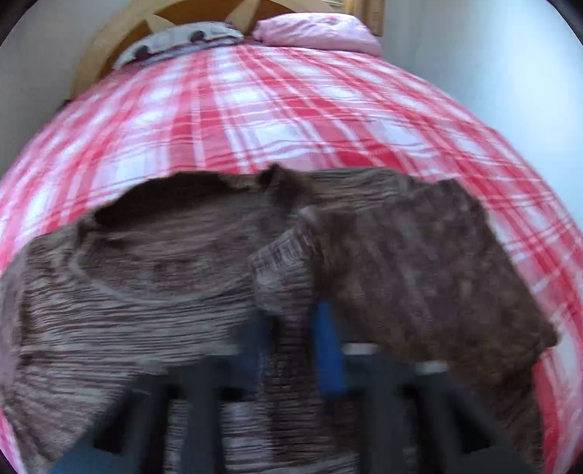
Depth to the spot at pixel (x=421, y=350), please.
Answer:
Relative to the camera, the spot at pixel (x=421, y=350) sits at a depth of 10.1 cm.
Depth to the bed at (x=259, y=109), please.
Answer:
Relative to the camera, the bed at (x=259, y=109) sits at a depth of 29.3 cm.
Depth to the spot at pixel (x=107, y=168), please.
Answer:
Relative to the camera, the spot at pixel (x=107, y=168) sits at a depth of 20.5 cm.
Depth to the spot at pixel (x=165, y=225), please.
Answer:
Relative to the camera, the spot at pixel (x=165, y=225) sits at a depth of 15.3 cm.
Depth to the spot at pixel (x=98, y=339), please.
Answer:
Relative to the camera, the spot at pixel (x=98, y=339) sits at a depth of 9.9 cm.
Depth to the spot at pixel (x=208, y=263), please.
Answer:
Relative to the camera, the spot at pixel (x=208, y=263) sits at a depth of 13.5 cm.
